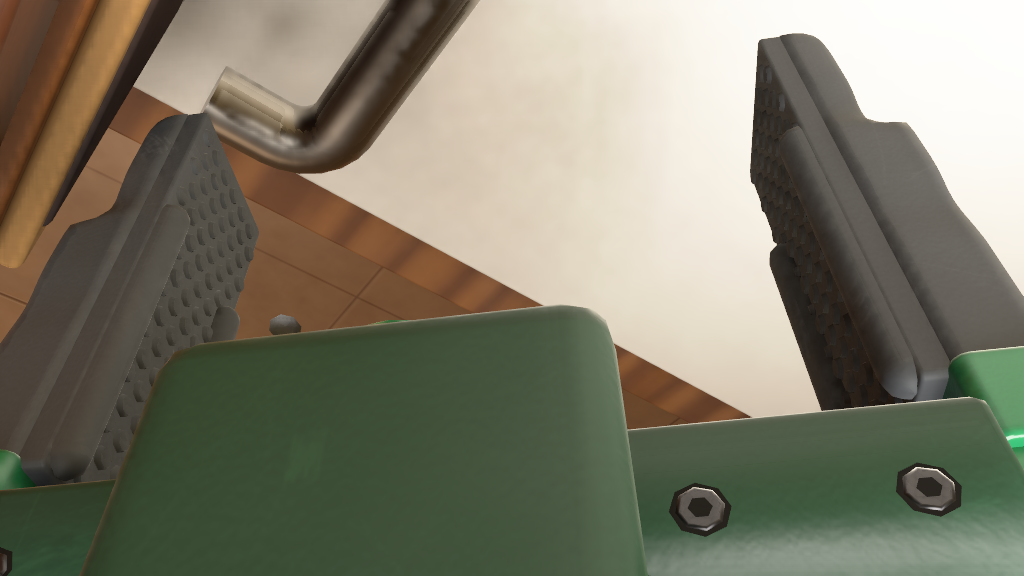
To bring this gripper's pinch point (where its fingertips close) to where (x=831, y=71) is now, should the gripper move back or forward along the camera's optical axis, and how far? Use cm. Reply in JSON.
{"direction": "back", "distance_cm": 2.5}

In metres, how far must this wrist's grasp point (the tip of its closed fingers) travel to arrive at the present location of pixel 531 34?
0.101

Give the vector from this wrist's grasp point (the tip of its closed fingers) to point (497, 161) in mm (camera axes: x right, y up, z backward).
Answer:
(0, 14, -119)

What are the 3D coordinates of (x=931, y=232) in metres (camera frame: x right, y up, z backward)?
(0.050, 0.007, -0.102)

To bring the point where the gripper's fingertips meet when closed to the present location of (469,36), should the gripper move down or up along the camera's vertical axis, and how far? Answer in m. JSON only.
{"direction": "up", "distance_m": 0.046}

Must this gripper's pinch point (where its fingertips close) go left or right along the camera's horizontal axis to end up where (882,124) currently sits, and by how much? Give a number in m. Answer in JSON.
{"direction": "right", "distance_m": 0.056}

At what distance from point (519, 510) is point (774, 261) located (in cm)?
10.2

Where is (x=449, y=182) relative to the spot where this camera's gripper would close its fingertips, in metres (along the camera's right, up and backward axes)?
(-0.016, 0.008, -0.124)

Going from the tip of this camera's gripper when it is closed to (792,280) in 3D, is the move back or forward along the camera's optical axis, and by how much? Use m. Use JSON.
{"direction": "back", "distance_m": 0.024}

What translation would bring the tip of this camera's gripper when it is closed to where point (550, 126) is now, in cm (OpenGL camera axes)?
(1.6, 2.4, -11.0)

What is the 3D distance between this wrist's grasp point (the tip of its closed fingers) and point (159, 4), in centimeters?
5.8

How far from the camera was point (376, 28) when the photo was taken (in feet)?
0.588

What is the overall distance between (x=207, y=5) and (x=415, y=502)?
22.5 cm

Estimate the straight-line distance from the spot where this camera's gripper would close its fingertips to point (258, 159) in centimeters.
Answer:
6.9

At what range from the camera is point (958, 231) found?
0.333 feet

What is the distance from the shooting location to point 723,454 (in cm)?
7.2

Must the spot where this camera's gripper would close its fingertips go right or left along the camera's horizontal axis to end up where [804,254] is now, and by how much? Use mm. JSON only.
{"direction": "right", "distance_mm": 48}

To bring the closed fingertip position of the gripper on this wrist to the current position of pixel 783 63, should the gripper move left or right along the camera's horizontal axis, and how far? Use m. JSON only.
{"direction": "right", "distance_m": 0.047}

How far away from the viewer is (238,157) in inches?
11.36

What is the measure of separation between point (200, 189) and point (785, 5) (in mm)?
173
